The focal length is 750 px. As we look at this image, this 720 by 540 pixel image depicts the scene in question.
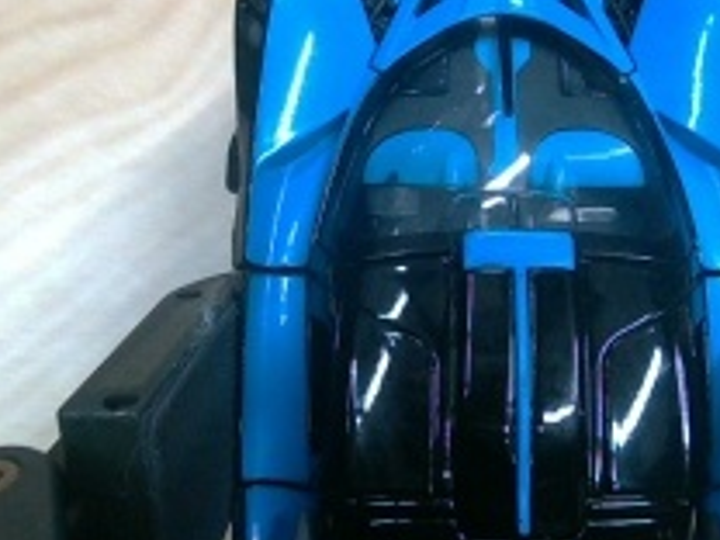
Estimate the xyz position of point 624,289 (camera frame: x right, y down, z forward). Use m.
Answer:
(0.029, 0.002, 0.081)

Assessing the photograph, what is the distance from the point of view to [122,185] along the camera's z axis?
0.17 meters

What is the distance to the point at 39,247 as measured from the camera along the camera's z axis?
0.17m

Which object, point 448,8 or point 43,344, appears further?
point 43,344

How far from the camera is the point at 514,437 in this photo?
7.7 centimetres

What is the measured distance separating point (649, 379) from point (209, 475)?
0.159 feet

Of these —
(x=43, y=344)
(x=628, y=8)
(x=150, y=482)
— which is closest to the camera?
(x=150, y=482)

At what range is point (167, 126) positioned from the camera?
0.18 m

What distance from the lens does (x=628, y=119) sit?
0.09 m

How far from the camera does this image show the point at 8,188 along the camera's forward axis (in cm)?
17.5

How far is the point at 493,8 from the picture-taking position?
88 millimetres

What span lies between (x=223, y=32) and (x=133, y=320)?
7.0 cm

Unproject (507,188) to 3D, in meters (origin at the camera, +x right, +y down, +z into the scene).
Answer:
(0.017, -0.009, 0.084)

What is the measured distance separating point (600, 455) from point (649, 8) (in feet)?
0.17

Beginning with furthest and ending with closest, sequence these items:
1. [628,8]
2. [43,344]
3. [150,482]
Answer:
[43,344]
[628,8]
[150,482]

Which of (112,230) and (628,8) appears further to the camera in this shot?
(112,230)

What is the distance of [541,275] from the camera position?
0.261 ft

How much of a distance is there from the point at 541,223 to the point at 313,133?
2.8 centimetres

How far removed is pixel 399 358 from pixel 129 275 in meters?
0.10

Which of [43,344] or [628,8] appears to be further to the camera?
[43,344]

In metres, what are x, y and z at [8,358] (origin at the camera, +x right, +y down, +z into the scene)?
(-0.075, 0.019, 0.166)

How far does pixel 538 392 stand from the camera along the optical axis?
0.08 meters

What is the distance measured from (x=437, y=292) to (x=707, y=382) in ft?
0.10
